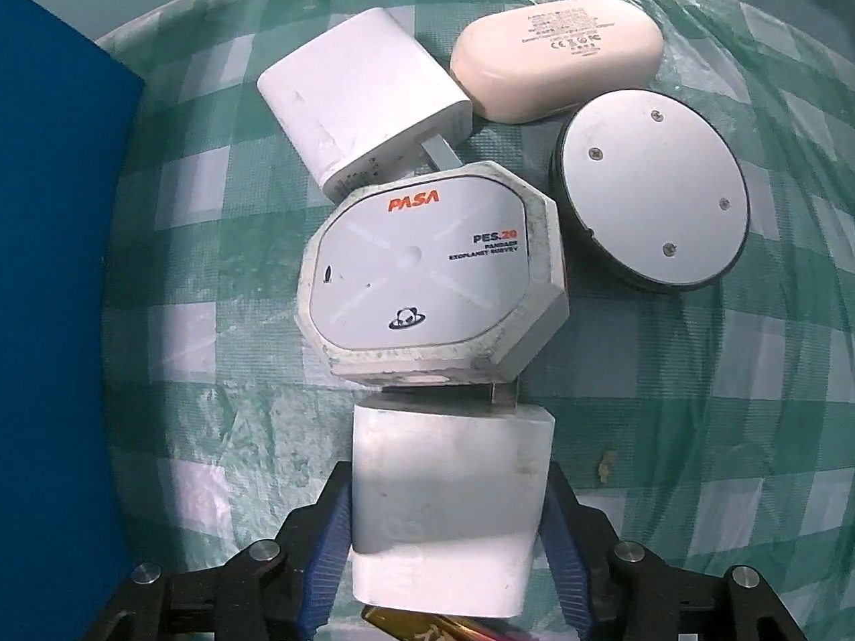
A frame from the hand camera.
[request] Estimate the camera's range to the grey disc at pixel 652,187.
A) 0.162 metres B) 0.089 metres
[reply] B)
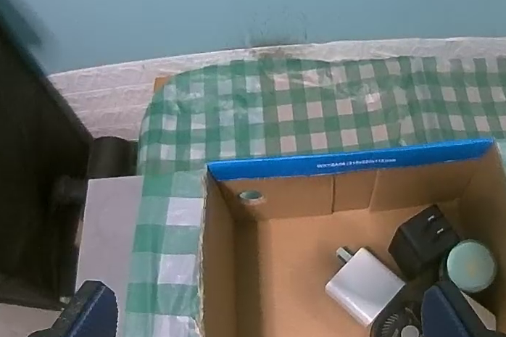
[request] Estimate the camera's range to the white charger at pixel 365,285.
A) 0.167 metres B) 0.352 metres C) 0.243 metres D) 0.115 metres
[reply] B)
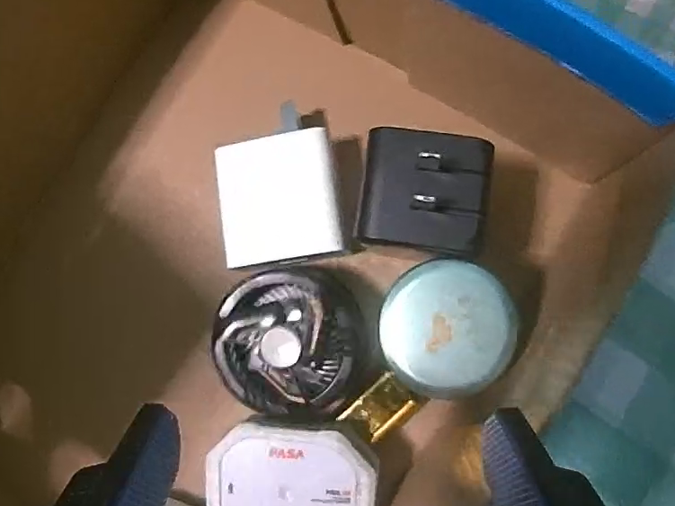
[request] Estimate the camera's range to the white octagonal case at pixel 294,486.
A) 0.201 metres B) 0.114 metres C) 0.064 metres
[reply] A)
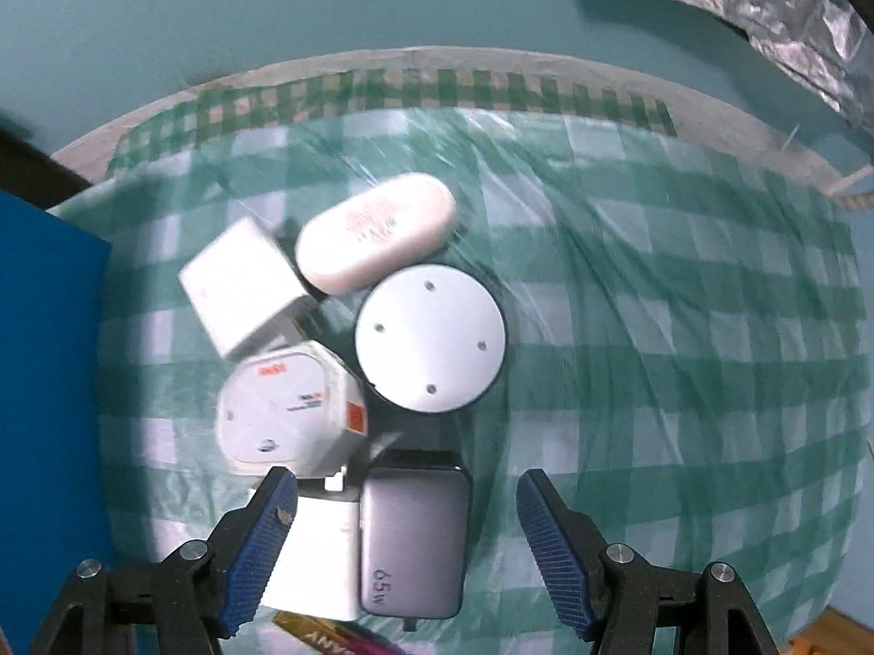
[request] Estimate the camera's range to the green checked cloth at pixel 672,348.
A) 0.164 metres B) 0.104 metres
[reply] A)
